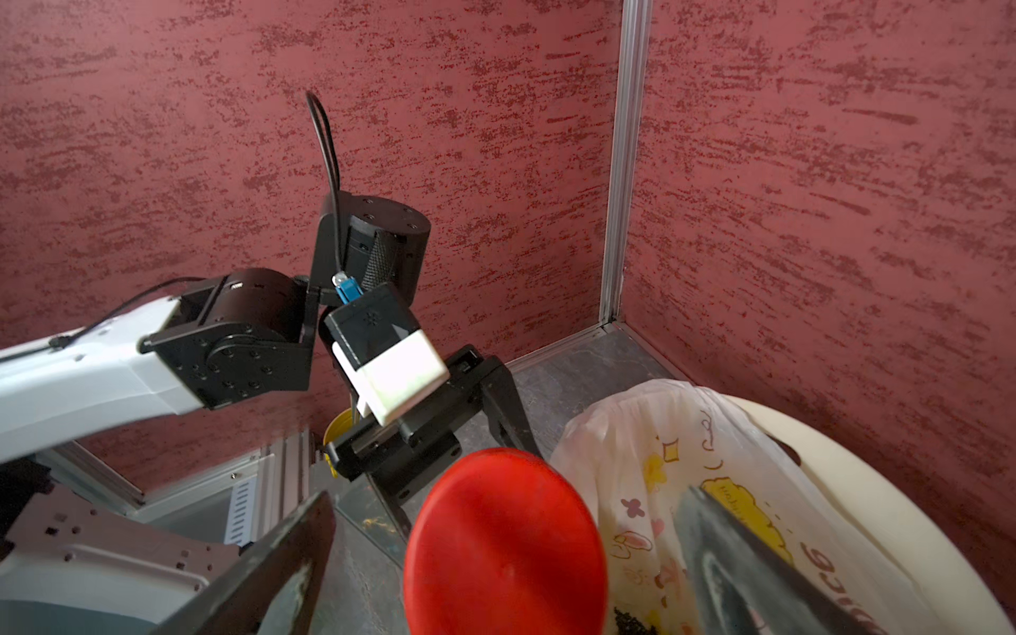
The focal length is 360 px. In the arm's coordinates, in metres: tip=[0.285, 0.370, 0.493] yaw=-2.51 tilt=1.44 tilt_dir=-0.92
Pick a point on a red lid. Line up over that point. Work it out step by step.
Red lid: pixel (506, 561)
Where the gripper would land: (512, 560)
Error right in the picture ≈ -0.002 m
Error up in the picture ≈ 0.000 m
Picture right, in the arm's axes = (cos(yaw), sin(yaw)) = (cos(-2.51), sin(-2.51)) = (-0.807, -0.590)
Picture up, in the arm's axes = (-sin(yaw), cos(yaw)) = (0.590, -0.807)
Move = error right * picture right + error up * picture up = -0.002 * (-0.807, -0.590) + 0.000 * (0.590, -0.807) = (0.002, 0.001) m
New position = tip + move = (0.285, 0.370) + (0.002, 0.001) = (0.287, 0.371) m
Length of the move = sqrt(0.002^2 + 0.001^2) = 0.002 m
Lined up before moving (within 0.02 m)? 0.002 < 0.02, so yes
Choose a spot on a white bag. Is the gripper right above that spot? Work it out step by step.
White bag: pixel (664, 437)
Where the gripper would land: (512, 560)
Error right in the picture ≈ 0.129 m
Error up in the picture ≈ 0.165 m
Picture right, in the arm's axes = (cos(yaw), sin(yaw)) = (cos(-2.51), sin(-2.51)) = (-0.807, -0.590)
Picture up, in the arm's axes = (-sin(yaw), cos(yaw)) = (0.590, -0.807)
Move = error right * picture right + error up * picture up = 0.129 * (-0.807, -0.590) + 0.165 * (0.590, -0.807) = (-0.007, -0.209) m
New position = tip + move = (0.285, 0.370) + (-0.007, -0.209) = (0.278, 0.161) m
Length of the move = sqrt((-0.007)^2 + (-0.209)^2) = 0.209 m
Lined up (within 0.02 m)? 0.209 >= 0.02, so no
